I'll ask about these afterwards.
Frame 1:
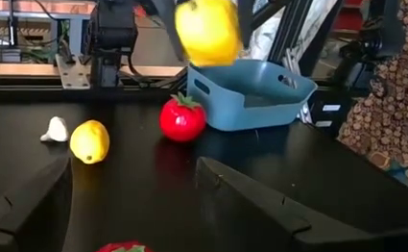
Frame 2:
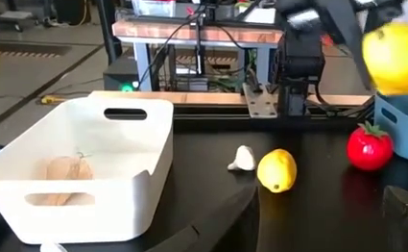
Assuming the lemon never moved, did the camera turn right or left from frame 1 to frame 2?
left

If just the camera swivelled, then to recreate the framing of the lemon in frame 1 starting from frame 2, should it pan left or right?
right

